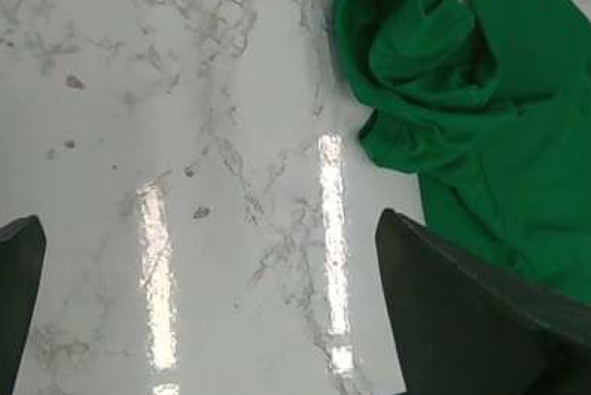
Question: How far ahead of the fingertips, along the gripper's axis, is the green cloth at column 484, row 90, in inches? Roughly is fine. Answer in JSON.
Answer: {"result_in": 7}

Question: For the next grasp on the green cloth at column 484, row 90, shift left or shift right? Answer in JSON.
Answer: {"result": "right"}

